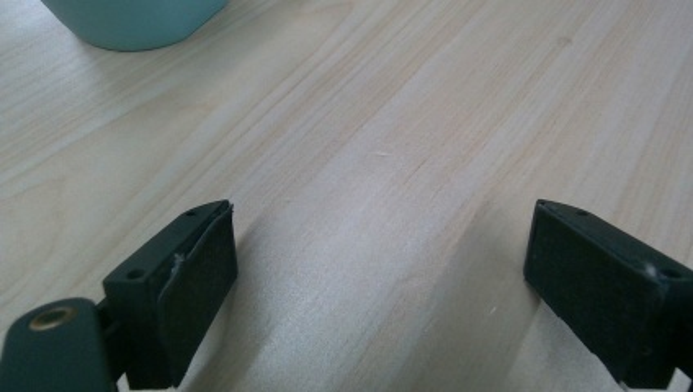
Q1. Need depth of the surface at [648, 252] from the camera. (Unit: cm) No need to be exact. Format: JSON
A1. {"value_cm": 6}

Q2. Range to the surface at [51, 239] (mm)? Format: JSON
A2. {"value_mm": 106}

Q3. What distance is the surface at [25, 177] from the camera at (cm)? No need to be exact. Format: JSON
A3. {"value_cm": 12}

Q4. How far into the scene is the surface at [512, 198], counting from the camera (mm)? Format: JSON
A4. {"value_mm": 114}

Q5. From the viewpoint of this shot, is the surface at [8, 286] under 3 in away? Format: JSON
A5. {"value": false}

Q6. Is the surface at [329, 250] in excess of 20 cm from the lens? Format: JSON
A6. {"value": false}

